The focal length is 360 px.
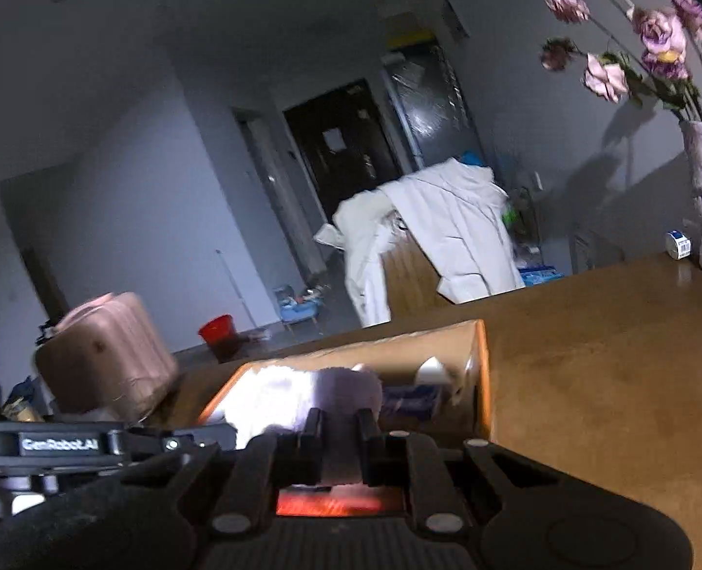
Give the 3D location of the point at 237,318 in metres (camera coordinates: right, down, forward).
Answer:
(-1.016, 0.282, 3.118)

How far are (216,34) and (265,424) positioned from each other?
3.637 m

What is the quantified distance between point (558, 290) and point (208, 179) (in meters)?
2.771

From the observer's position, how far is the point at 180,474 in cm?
6.6

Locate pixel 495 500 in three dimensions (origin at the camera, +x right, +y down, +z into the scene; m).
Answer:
(0.030, 0.042, 0.059)

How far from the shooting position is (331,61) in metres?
4.142

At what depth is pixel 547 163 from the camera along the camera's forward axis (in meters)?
1.360

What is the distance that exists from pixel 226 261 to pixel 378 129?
2.815 m

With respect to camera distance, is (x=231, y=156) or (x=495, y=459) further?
(x=231, y=156)

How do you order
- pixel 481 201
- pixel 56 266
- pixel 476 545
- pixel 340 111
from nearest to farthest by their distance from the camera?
pixel 476 545
pixel 481 201
pixel 56 266
pixel 340 111

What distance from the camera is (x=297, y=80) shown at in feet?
14.054

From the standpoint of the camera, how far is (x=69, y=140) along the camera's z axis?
2.573m

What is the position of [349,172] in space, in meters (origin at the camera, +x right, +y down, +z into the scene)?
(-0.014, -1.526, 4.745)

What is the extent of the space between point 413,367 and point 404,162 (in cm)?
457.7

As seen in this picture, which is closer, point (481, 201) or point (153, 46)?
point (481, 201)

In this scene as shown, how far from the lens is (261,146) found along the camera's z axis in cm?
386.6

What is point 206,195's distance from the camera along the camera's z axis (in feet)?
9.003

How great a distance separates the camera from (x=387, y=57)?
258.3 cm

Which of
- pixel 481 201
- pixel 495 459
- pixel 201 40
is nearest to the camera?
pixel 495 459

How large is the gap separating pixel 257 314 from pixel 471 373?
2874mm

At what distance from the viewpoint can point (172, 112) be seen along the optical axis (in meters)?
2.503

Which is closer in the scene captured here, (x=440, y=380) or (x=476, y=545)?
(x=476, y=545)

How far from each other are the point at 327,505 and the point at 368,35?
16.178ft
